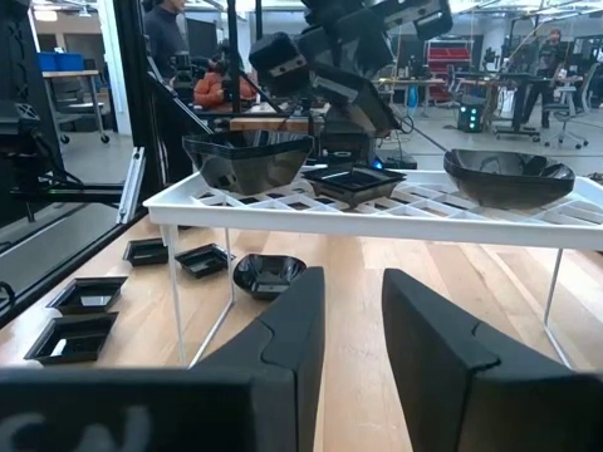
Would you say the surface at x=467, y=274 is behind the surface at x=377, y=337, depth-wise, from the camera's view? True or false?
True.

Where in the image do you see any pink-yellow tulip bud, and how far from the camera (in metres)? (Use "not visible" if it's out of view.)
not visible

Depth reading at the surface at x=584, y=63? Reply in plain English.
I'd say 3.676 meters.

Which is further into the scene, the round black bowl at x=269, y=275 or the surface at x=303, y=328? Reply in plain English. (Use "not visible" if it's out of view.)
My answer is the round black bowl at x=269, y=275.

